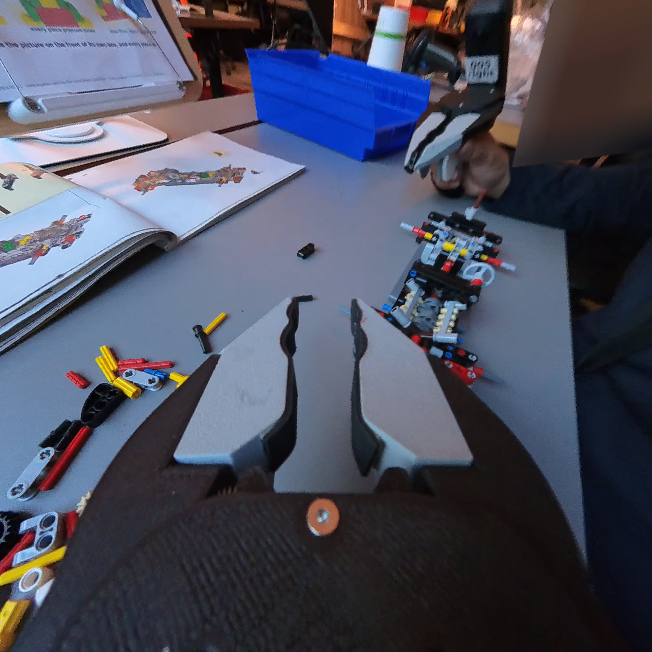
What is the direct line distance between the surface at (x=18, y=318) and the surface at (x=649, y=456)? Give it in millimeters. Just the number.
439
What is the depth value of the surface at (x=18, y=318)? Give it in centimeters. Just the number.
18.6
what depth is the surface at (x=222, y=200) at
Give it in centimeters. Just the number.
33.4
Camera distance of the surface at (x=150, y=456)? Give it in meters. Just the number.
0.063
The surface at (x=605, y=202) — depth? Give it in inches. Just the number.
14.9
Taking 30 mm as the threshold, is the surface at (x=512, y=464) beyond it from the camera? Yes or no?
yes
